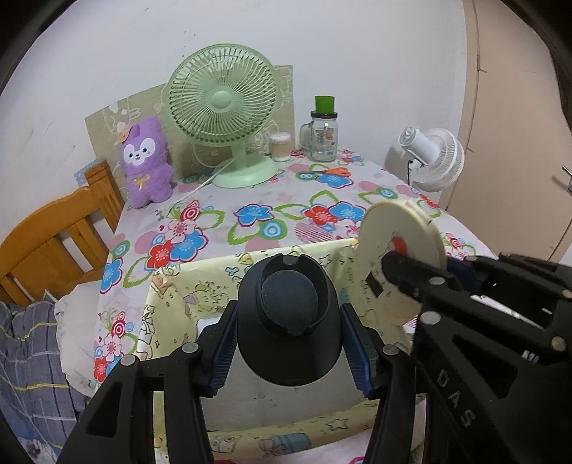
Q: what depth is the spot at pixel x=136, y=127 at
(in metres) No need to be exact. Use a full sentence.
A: The estimated depth of the spot at pixel x=136, y=127 from the camera is 0.38 metres.
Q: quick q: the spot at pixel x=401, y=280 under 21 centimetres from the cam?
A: yes
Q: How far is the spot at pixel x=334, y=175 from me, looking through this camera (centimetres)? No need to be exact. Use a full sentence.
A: The estimated depth of the spot at pixel x=334, y=175 from the camera is 50 centimetres.
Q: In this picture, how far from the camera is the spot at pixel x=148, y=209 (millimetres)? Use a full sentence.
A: The z-distance from the camera to the spot at pixel x=148, y=209 is 450 millimetres.
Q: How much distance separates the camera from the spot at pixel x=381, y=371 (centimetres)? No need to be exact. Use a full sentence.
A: Looking through the camera, the spot at pixel x=381, y=371 is about 6 centimetres away.
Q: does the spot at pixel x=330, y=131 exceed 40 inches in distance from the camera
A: no
